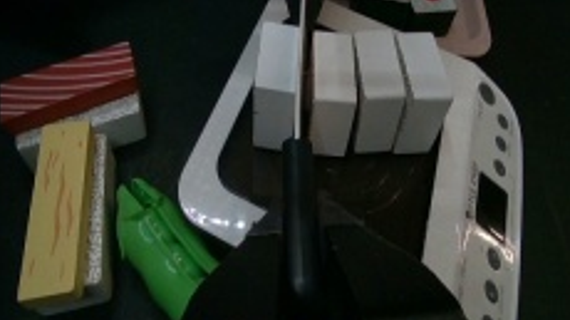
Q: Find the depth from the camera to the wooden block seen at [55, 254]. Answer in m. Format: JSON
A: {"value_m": 0.168}
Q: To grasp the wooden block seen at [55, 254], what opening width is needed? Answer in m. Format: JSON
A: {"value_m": 0.025}
